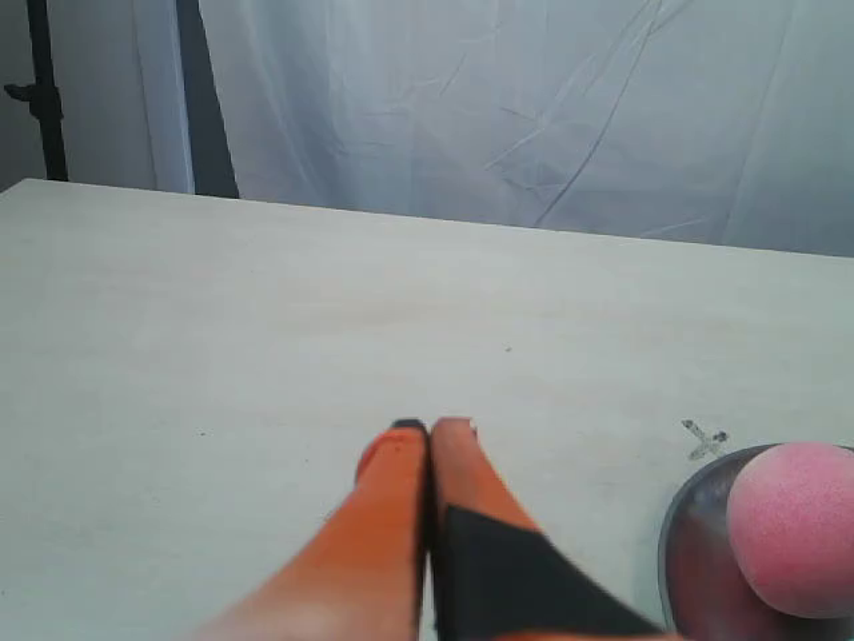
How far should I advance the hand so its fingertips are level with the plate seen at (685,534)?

roughly 6.8 in

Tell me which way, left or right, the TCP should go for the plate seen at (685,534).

right

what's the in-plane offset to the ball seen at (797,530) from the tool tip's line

6.3 in to the right and 5.0 in down

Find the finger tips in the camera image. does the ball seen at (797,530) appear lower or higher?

lower

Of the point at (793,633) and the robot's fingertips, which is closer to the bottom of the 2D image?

the point at (793,633)

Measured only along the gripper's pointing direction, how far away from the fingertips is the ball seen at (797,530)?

roughly 5.2 in

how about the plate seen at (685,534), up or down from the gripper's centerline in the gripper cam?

down

